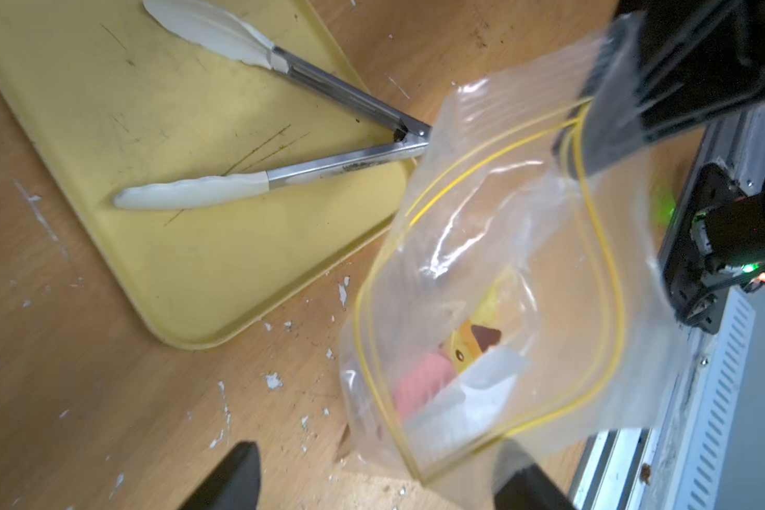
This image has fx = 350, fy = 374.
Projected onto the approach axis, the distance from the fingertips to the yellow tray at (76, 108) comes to 0.188 m.
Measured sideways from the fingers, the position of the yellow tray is 0.195 m left.
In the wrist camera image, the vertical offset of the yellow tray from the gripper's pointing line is 0.068 m up.
